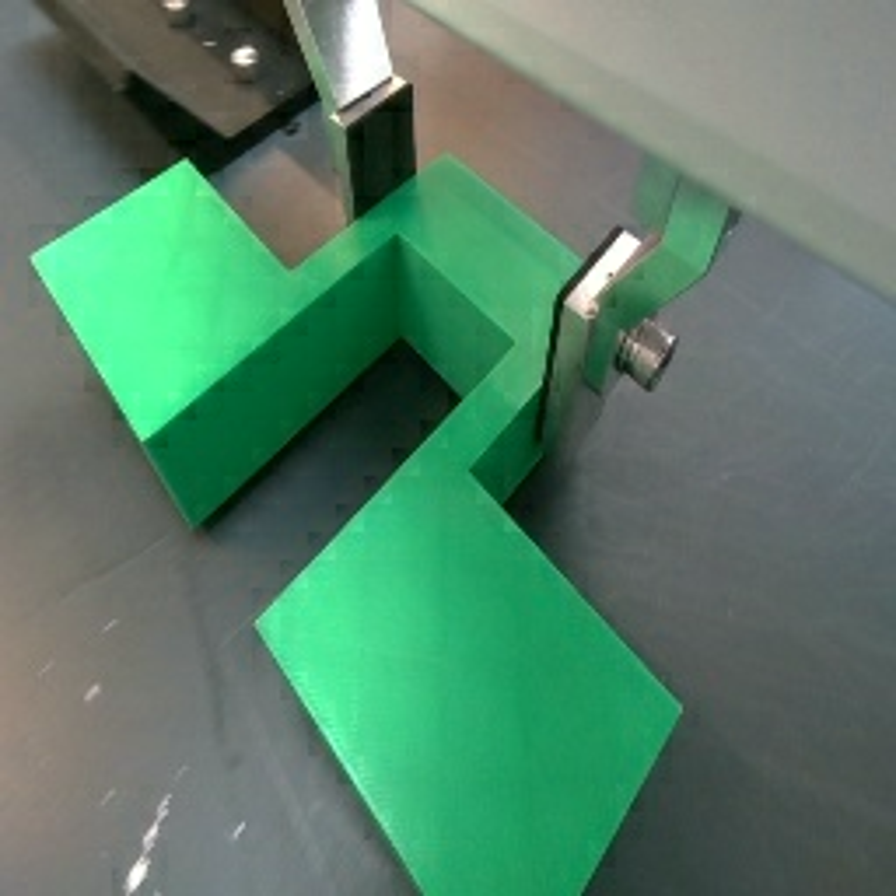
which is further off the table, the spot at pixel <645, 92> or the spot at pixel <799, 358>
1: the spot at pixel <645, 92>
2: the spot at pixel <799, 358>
1
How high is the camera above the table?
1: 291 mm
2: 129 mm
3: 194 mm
2
